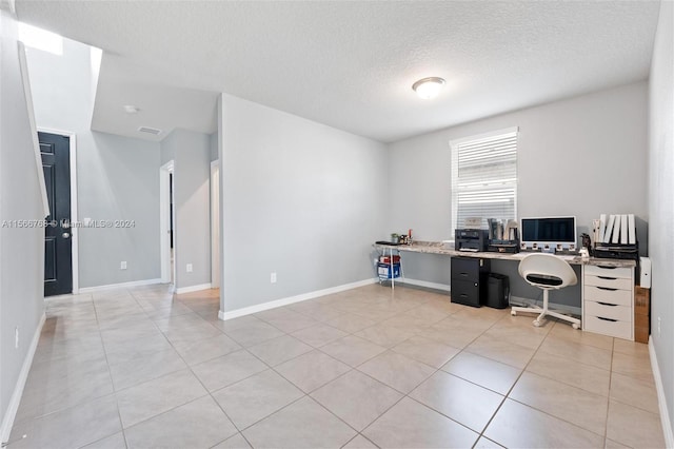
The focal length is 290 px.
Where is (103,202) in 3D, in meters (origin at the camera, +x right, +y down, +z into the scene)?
(-3.84, -0.36, 4.78)

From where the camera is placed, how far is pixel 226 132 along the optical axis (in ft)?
11.1

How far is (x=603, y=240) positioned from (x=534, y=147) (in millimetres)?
1416

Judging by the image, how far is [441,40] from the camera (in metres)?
2.38

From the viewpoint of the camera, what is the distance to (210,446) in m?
1.45

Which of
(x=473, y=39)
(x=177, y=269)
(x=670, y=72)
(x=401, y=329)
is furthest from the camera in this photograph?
(x=177, y=269)

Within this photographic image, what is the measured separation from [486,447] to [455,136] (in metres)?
4.12

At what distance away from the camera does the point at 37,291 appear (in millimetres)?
2920

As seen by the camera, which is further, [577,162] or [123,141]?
[123,141]

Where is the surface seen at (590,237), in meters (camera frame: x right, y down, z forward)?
(2.91, 0.15, 3.33)

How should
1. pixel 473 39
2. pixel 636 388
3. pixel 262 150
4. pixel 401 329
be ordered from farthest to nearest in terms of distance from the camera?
pixel 262 150
pixel 401 329
pixel 473 39
pixel 636 388

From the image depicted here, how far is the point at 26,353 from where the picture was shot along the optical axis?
2.20 meters

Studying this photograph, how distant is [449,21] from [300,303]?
3442 mm

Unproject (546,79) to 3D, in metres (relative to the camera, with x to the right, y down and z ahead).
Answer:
(2.17, -1.51, 3.02)

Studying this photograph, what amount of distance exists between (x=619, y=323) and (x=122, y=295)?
242 inches

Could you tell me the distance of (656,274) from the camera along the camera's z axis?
2.21 metres

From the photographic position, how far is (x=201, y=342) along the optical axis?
8.91 ft

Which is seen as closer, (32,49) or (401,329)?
(401,329)

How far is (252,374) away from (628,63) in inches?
169

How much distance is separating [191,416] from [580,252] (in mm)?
3879

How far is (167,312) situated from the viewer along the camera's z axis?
11.8 feet

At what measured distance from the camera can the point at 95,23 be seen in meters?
2.15

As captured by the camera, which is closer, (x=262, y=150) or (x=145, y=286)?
(x=262, y=150)
